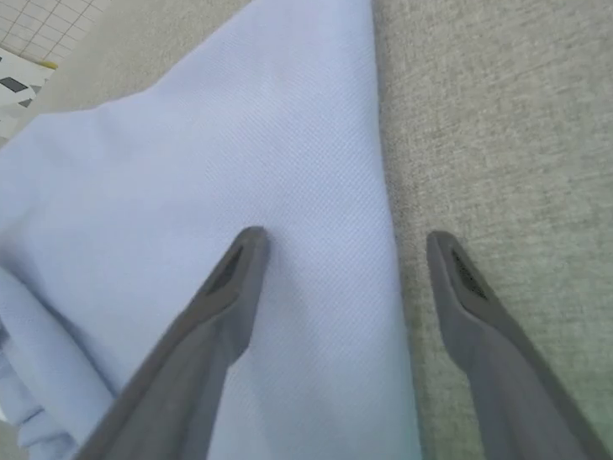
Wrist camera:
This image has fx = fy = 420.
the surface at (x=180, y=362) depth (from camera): 7 cm
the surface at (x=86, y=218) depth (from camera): 18 cm
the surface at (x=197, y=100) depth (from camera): 15 cm
